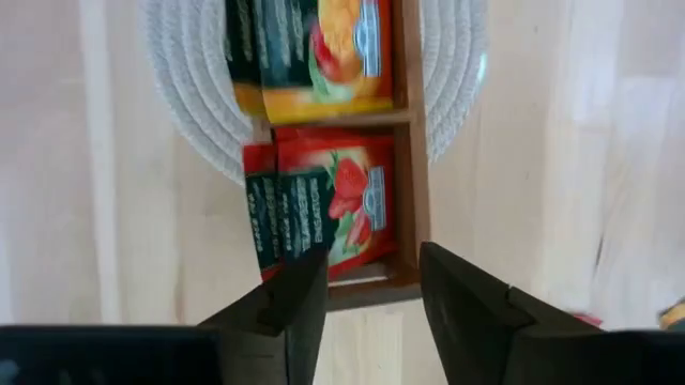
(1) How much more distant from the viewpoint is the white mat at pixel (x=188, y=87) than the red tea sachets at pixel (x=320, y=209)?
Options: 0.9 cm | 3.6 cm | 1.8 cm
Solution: 3.6 cm
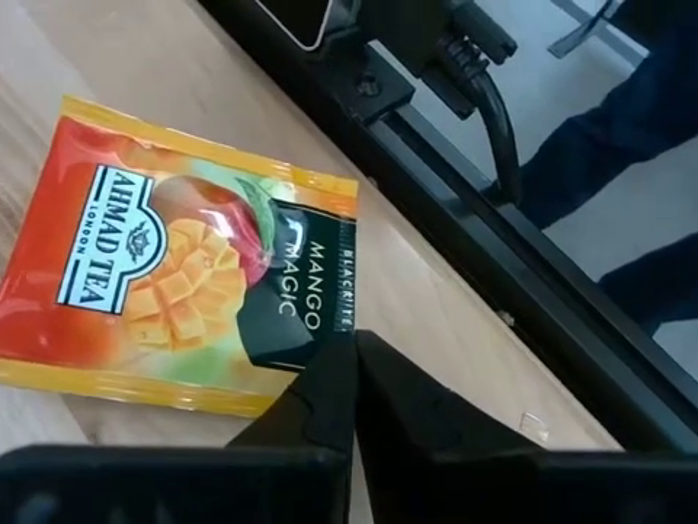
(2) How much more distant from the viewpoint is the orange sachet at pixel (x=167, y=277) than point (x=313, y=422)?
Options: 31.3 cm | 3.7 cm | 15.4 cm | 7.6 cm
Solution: 3.7 cm
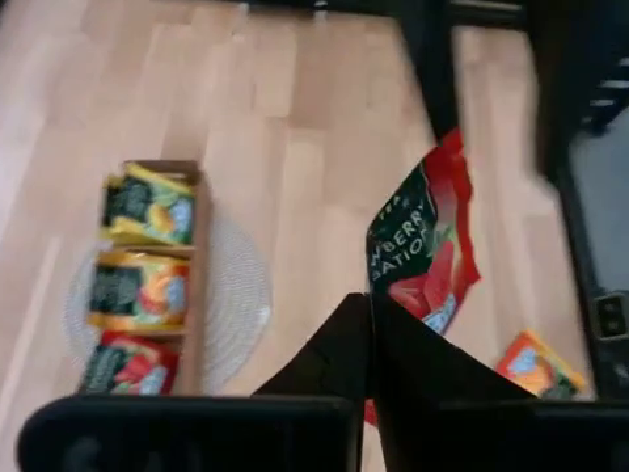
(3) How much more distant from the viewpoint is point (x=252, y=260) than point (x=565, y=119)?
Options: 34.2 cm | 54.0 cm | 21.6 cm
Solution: 34.2 cm
